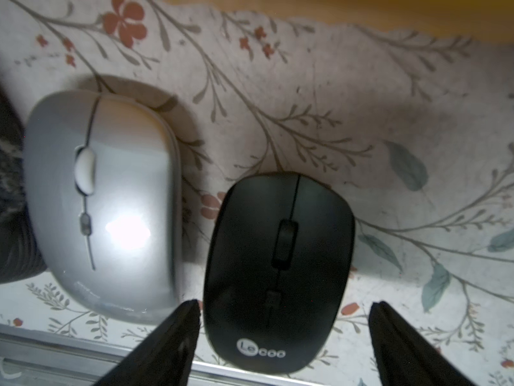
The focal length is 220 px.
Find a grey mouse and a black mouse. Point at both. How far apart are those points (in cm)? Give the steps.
Grey mouse: at (101, 158), depth ≈ 7.5 cm
Black mouse: at (281, 244), depth ≈ 8.3 cm
Gap in the image plane ≈ 6.9 cm
Depth gap = 8.3 - 7.5 = 0.8 cm
Distance = sqrt(gap in the image plane^2 + depth gap^2) = sqrt(6.9^2 + 0.8^2) = 6.9 cm
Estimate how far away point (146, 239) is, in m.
0.086
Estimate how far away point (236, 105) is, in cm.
8.5
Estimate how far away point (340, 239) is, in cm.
8.5
